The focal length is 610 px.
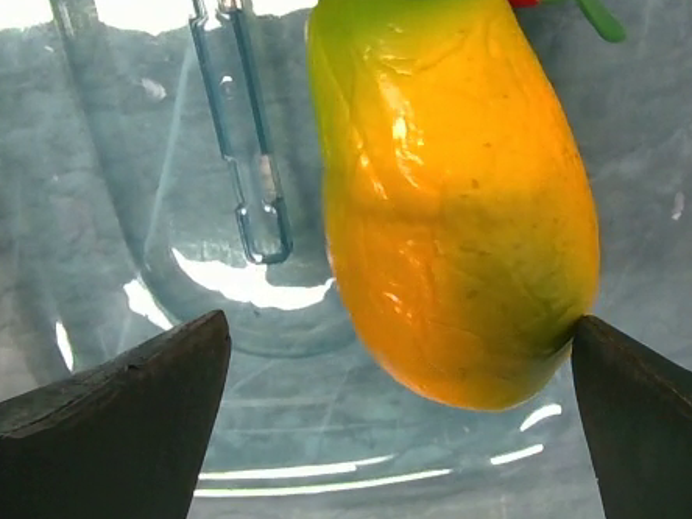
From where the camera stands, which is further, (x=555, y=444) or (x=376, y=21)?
(x=555, y=444)

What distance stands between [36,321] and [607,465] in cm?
19.0

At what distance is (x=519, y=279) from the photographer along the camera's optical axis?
0.12 m

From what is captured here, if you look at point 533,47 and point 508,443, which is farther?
point 508,443

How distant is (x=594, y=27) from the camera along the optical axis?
159 millimetres

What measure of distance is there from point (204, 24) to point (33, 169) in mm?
73

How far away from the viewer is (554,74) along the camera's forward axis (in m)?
0.17

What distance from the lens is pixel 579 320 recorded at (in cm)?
13.5

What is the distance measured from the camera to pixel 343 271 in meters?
0.14

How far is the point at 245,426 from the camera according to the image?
0.746 feet

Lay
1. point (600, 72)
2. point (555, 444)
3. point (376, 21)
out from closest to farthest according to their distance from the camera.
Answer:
point (376, 21), point (600, 72), point (555, 444)

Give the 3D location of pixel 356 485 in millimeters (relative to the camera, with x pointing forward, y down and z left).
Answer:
(232, 85, -4)

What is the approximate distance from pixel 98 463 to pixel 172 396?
27 millimetres

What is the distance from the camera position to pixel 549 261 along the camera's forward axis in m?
0.12

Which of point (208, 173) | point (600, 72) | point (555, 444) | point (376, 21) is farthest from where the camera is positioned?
point (555, 444)

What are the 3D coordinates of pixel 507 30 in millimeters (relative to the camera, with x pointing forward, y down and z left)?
(121, -47, -33)

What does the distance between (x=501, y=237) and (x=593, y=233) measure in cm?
2.7

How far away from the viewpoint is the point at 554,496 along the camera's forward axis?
224mm

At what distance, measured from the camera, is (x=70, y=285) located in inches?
8.47

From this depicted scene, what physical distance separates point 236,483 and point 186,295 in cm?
7.8

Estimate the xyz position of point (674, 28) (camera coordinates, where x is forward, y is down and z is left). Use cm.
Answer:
(16.3, -6.6, -9.3)

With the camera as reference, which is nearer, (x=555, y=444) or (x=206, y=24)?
(x=206, y=24)

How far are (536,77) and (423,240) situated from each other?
4.2cm
